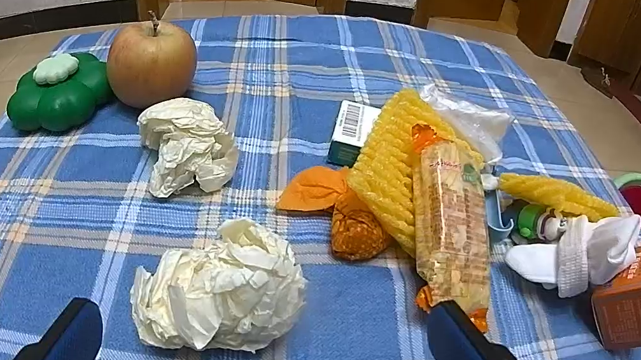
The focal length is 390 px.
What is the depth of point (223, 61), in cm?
33.8
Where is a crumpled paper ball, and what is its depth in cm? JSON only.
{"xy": [218, 294], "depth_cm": 13.2}
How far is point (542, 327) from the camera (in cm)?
17.0
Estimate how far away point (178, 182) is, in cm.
21.8
